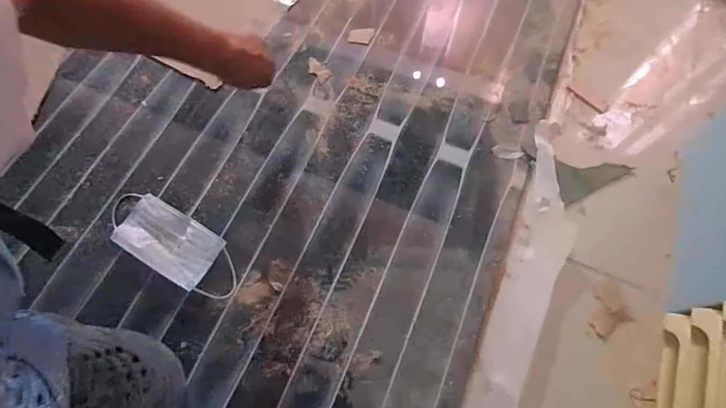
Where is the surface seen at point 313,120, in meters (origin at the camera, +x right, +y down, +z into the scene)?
(-0.092, -0.154, 0.749)

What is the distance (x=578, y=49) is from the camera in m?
0.832

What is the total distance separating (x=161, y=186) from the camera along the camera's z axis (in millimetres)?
692

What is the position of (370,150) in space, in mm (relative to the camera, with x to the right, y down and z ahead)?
(13, -96, 727)

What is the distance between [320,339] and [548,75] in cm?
65.2

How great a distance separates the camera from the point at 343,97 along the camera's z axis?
77.0 cm

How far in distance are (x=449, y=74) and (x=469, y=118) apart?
9.7 centimetres

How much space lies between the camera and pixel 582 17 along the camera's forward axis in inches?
34.25

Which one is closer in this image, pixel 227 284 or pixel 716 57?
pixel 227 284

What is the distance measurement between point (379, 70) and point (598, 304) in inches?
22.08

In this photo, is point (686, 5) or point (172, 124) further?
point (686, 5)

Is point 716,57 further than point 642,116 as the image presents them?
Yes

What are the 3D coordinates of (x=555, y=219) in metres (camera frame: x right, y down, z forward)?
(0.312, 0.025, 0.660)

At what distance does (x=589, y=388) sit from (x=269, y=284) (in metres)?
0.632

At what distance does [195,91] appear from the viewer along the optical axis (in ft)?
2.537

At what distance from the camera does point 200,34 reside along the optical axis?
1.573ft

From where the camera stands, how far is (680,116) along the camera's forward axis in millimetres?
784

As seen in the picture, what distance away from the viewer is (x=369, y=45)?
2.707 feet

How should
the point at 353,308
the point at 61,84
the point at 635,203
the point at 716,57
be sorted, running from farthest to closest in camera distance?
the point at 716,57 > the point at 61,84 > the point at 635,203 > the point at 353,308

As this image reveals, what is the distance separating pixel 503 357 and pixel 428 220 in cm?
23.5

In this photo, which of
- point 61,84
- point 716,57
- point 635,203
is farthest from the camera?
point 716,57

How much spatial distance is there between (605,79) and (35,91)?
3.556 ft

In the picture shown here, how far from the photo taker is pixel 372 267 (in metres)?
0.648
